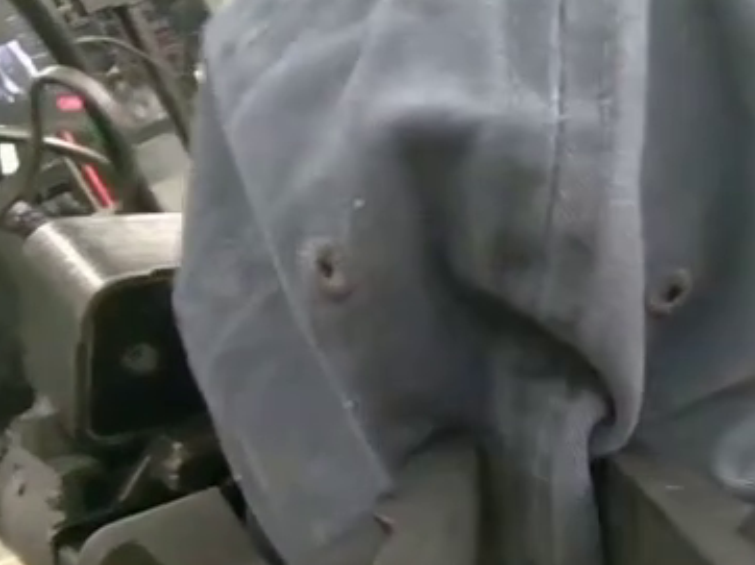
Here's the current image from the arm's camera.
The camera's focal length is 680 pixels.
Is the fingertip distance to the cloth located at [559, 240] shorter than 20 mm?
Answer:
No
